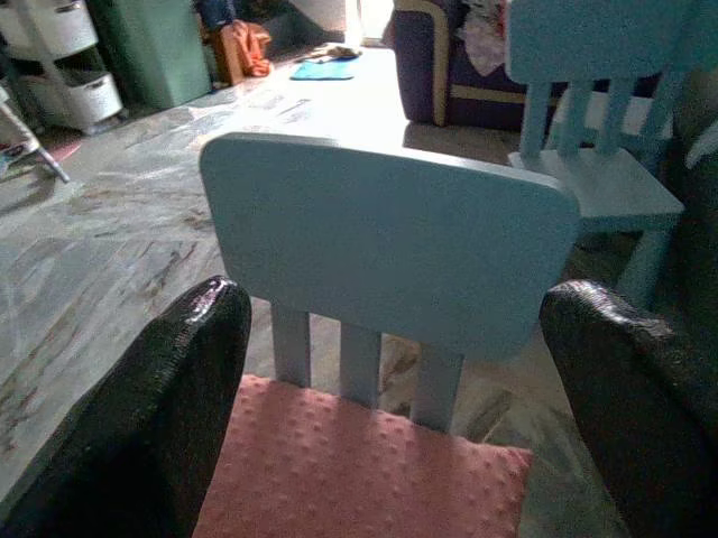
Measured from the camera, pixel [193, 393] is 2.7 in away.
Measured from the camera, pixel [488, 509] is 17.6 in away.
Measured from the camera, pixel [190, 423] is 2.7 in away.
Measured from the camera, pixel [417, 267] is 17.1 in away.
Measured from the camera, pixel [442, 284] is 17.0 in away.
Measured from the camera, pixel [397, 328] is 18.9 in away.
